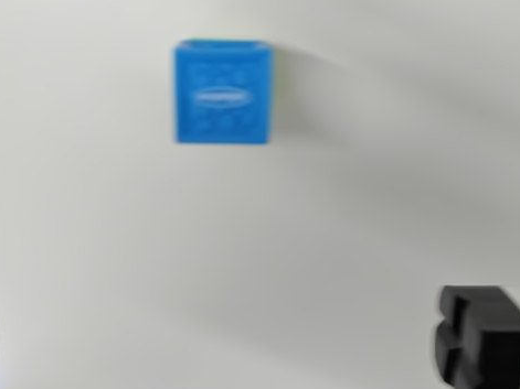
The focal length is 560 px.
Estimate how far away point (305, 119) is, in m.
0.412
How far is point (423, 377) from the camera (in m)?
0.472
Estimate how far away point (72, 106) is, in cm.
41.1
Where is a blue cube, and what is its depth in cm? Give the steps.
Location: (223, 76)
Opposite edges: (176, 91), (271, 91)
Apparent size = 271 − 176 = 95 px
True size ≈ 5.1 cm
Distance from the camera = focal length × true size / apparent size = 560 × 5.1 / 95 = 30.1 cm
